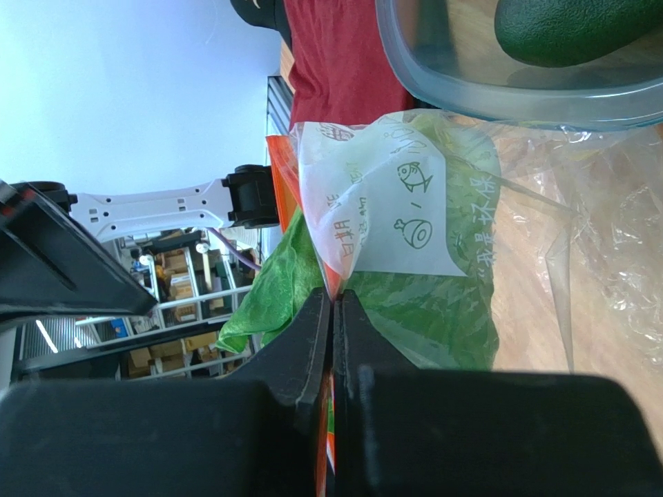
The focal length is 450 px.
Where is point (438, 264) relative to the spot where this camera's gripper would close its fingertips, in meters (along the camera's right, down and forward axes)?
(0.037, -0.011, 0.001)

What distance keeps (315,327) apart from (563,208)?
0.776 ft

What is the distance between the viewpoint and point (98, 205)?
543mm

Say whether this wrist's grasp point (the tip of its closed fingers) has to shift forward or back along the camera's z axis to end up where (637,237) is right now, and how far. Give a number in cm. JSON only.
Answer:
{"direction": "forward", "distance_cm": 9.1}

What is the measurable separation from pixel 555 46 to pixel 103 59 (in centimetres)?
77.3

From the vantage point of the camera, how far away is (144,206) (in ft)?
1.860

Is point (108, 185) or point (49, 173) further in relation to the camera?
point (108, 185)

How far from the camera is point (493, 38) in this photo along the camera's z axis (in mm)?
312

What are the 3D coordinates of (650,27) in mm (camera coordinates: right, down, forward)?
(138, -96, 191)

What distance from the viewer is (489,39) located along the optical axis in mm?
315

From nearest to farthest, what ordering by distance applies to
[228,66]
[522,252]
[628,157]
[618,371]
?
1. [628,157]
2. [618,371]
3. [522,252]
4. [228,66]

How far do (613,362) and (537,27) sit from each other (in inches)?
7.75

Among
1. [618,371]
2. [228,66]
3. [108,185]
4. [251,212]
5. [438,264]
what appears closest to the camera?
[438,264]

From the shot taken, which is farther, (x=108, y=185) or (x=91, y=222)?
(x=108, y=185)

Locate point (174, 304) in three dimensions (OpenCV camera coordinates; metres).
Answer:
(-1.738, 0.614, 4.913)

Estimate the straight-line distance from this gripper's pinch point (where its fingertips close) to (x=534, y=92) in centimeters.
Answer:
13.1

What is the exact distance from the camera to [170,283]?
511.2cm

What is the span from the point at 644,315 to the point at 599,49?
5.68 inches

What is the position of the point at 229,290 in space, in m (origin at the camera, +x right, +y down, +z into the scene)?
(-1.163, 0.475, 5.082)

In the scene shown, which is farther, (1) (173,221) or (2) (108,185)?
(2) (108,185)

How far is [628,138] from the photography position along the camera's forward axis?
0.235 metres

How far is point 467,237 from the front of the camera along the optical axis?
0.503 ft

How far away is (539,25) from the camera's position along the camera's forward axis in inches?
8.23

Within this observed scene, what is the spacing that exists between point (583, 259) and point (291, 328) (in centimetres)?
23.6

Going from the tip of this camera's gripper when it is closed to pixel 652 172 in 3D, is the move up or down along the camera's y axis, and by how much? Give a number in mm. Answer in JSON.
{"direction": "up", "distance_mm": 56}

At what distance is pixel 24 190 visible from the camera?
0.805ft

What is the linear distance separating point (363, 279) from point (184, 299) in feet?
16.870
